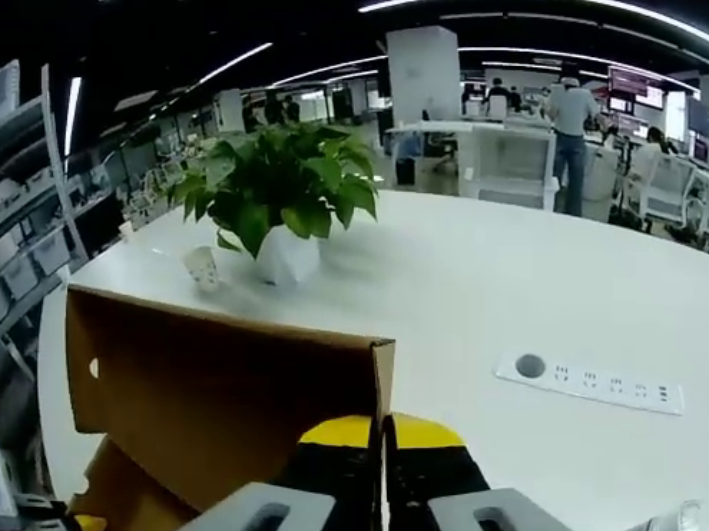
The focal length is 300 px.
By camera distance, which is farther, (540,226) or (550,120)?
(550,120)

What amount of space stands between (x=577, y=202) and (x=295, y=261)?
2662 mm

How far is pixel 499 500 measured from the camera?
0.157 feet

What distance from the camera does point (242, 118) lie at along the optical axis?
17.176ft

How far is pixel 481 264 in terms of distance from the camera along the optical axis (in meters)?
0.547

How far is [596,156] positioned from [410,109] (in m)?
3.339

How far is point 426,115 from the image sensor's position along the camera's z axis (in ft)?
14.843

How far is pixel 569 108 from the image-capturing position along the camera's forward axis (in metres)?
1.729

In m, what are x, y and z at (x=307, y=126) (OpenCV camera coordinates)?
(-0.087, -0.244, 0.490)

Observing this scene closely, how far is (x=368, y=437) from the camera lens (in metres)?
0.086

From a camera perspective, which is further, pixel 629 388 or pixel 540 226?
pixel 540 226

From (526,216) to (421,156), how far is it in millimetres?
3496

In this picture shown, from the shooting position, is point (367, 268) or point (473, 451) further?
point (367, 268)

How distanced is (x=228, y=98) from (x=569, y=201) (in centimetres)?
589.6

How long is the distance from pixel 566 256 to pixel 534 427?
1.372 ft

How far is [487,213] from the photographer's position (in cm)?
75.6

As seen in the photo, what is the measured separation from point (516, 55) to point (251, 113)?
519.0 centimetres

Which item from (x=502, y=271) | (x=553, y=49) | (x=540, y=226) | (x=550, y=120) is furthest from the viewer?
(x=553, y=49)

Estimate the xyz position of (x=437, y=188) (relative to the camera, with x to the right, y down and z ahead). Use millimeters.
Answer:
(990, -940, 3476)

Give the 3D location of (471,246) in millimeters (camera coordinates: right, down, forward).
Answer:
(249, -41, 610)

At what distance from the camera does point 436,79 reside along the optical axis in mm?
4204

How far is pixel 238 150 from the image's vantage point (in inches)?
14.99

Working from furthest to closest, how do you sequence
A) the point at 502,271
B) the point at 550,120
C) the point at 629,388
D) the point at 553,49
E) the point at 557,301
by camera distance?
1. the point at 553,49
2. the point at 550,120
3. the point at 502,271
4. the point at 557,301
5. the point at 629,388
